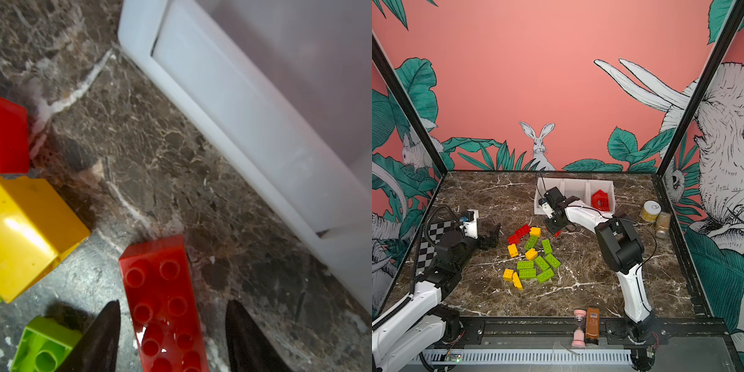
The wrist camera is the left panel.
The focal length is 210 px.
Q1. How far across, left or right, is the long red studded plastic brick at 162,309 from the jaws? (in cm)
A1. 0.4 to the left

